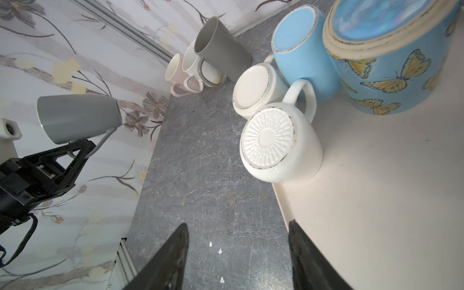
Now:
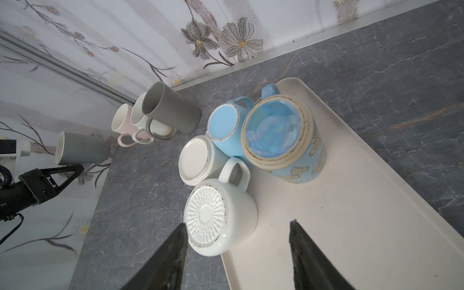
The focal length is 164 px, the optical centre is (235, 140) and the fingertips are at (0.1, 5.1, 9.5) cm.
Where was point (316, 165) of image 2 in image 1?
[436, 71]
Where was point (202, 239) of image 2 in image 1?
[263, 161]
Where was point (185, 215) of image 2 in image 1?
[243, 141]
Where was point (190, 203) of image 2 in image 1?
[247, 129]
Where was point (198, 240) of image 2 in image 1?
[258, 162]
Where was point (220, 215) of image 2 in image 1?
[287, 135]
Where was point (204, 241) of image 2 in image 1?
[266, 163]
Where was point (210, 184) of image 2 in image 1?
[272, 106]
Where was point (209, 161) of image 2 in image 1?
[270, 86]
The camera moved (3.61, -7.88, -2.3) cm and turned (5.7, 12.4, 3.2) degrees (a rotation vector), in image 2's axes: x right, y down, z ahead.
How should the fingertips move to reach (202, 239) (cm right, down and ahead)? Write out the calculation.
Same point in image 1: (263, 161)
Lens distortion: small, but non-square pixels can throw off triangulation
Estimated depth ≈ 21.2 cm
Right of the camera ≈ -4.2 cm
Down from the camera ≈ 11.9 cm
Offset = (right, down, depth) - fingertips = (-4.2, 11.9, 21.2) - (0.1, 5.1, 9.5) = (-4.3, 6.8, 11.7) cm
If I closed now, would that point be between the fingertips? no
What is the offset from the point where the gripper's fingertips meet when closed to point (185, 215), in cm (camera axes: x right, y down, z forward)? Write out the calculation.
Same point in image 1: (243, 141)
Lens distortion: small, but non-square pixels can throw off triangulation
Estimated depth ≈ 23.9 cm
Right of the camera ≈ -7.2 cm
Down from the camera ≈ 10.2 cm
Offset = (right, down, depth) - fingertips = (-7.2, 10.2, 23.9) - (0.1, 5.1, 9.5) = (-7.3, 5.1, 14.4) cm
If I closed now, would that point be between the fingertips? no
